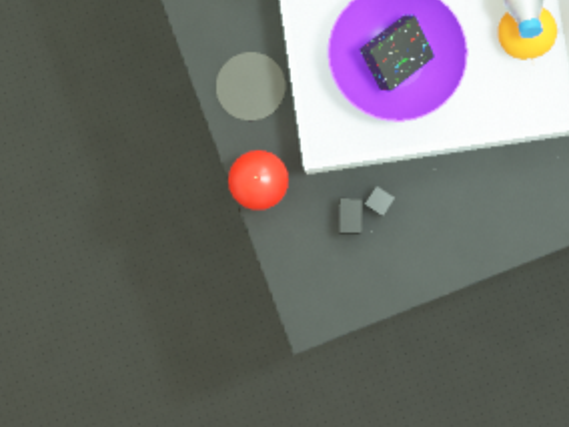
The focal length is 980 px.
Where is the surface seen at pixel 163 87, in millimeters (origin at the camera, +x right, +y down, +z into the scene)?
(-246, -259, 2000)

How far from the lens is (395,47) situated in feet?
4.257

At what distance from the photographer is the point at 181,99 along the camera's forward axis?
199.7cm

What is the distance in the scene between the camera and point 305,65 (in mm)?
1369

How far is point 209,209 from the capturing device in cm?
198.4

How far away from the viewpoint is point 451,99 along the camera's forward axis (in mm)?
1355

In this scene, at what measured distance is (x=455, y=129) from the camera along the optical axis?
135.3cm

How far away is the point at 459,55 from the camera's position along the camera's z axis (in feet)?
4.323

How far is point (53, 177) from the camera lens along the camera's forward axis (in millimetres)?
2005

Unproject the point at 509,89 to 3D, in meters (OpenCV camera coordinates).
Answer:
(0.318, -0.176, 1.351)

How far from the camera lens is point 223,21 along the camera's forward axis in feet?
4.532

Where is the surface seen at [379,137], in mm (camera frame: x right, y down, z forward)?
(134, -107, 1359)
